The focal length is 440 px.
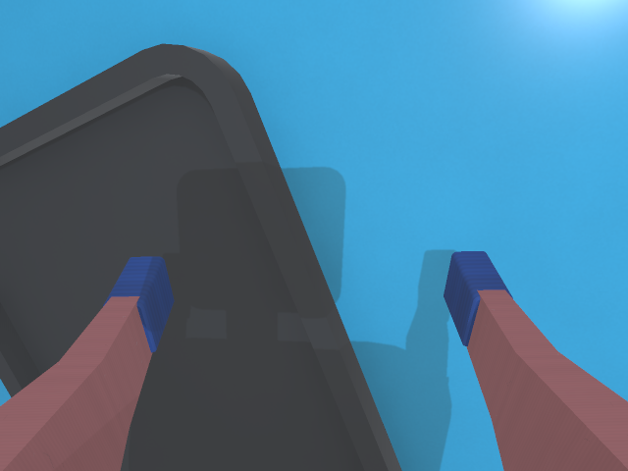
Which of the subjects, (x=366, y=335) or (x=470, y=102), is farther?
(x=366, y=335)

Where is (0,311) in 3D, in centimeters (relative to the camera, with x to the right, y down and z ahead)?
(-11.3, 2.7, 15.8)

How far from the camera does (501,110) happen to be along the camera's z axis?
0.107 m

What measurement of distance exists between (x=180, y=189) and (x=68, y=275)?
5.4 centimetres

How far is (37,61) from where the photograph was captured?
0.131 meters

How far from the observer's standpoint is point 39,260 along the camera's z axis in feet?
0.489

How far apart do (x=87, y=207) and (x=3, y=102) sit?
42 mm

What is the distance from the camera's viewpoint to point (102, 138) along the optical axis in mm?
130

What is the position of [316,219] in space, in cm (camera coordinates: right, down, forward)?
(0.1, -0.5, 12.5)

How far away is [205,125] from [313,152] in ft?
0.102

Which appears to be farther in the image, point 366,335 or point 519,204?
point 366,335

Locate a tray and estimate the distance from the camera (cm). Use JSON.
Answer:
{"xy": [196, 213], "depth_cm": 13.0}

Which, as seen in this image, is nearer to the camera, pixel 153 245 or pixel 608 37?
pixel 608 37

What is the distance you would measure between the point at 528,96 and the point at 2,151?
0.145 meters

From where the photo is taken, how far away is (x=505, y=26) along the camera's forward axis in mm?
101

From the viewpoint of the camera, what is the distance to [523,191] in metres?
0.111

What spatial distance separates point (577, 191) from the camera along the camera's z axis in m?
0.108

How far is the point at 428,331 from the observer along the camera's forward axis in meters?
0.127
